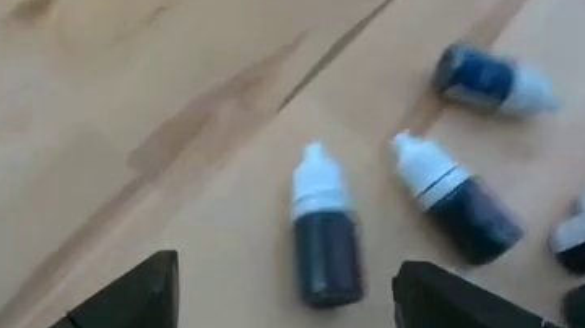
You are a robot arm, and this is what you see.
quick check: pixel (x=247, y=138) or pixel (x=576, y=132) closer to cam?
pixel (x=247, y=138)
Give the depth of pixel (x=540, y=301) relative to the camera. Measure in cm. Digits only.
17.7
Pixel (x=522, y=153): more than 40 cm from the lens or not?
no
Pixel (x=46, y=306) and pixel (x=540, y=301): distance, in cm? Digits only.
15.1
How far back from the lens is pixel (x=30, y=288), in cm? Digits only.
12.9
When you look at this photo, can you tell me which of the two, pixel (x=46, y=306) or pixel (x=465, y=242), is positioned farther away from the camera that took it?
pixel (x=465, y=242)
What's the length of the vector from pixel (x=465, y=242) to pixel (x=576, y=132), in cm? Digits only.
8.9
